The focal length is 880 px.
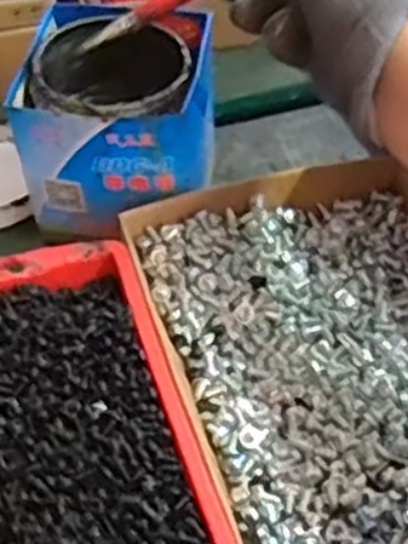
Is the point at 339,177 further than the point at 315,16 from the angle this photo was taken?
Yes

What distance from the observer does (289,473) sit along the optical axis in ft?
1.270

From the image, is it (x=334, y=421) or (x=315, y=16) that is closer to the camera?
(x=315, y=16)

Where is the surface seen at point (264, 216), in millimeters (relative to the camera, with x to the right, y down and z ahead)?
(33, -30, 472)

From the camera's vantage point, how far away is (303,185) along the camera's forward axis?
0.477 meters

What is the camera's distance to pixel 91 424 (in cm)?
37.1

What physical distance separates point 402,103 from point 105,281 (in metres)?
0.177

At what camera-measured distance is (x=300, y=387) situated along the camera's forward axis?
0.423 metres

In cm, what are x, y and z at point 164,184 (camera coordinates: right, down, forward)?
(-2.1, -4.5, 46.1)

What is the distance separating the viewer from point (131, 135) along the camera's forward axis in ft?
1.438

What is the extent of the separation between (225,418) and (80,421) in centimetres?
6.4

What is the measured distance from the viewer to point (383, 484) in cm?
38.9

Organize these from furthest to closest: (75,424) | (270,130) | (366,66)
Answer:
(270,130) → (75,424) → (366,66)

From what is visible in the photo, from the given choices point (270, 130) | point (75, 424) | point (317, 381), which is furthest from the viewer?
point (270, 130)

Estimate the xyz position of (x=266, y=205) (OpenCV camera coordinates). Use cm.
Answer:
(3.4, -3.6, 47.2)

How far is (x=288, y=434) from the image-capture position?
399mm

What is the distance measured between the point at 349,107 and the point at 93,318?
0.492ft

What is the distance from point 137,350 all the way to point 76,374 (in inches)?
1.15

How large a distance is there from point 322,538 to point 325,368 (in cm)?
9.6

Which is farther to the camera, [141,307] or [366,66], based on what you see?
[141,307]

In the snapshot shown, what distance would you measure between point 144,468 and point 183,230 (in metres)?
0.146

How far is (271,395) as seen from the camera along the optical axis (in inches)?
16.11

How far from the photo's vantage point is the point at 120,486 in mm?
353
